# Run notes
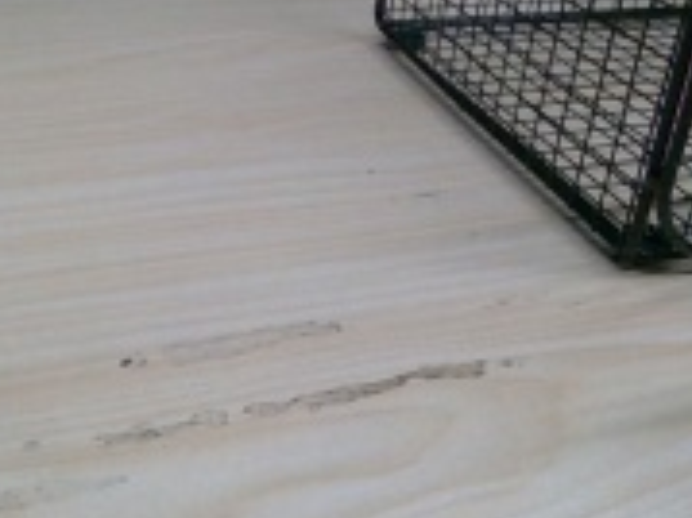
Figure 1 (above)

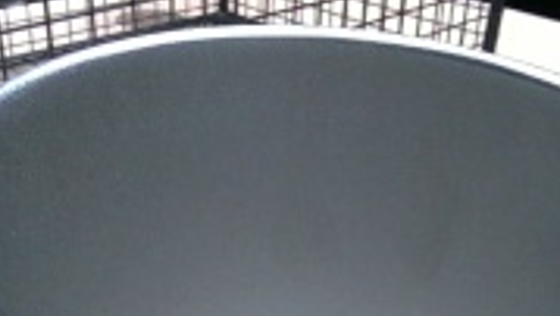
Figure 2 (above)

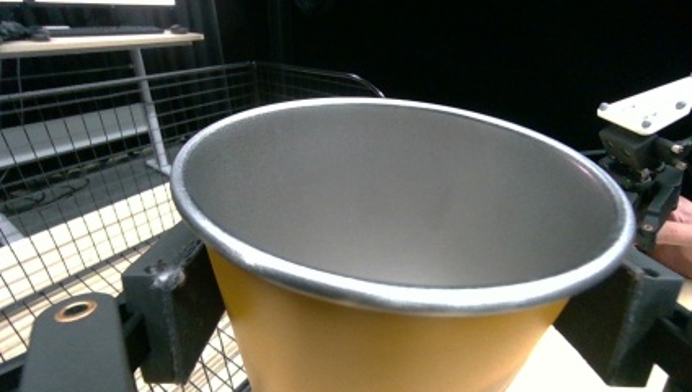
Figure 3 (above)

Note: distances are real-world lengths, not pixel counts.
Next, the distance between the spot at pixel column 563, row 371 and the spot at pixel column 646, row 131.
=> 19.6 centimetres
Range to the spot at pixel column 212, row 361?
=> 25.5 centimetres
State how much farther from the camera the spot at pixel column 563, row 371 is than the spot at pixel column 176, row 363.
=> 18.5 centimetres
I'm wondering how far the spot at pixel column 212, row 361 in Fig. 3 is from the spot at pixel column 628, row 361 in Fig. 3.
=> 25.5 centimetres
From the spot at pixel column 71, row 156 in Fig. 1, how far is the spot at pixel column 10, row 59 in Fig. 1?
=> 9.8 centimetres
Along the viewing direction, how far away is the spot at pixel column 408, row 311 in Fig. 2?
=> 11.6 centimetres
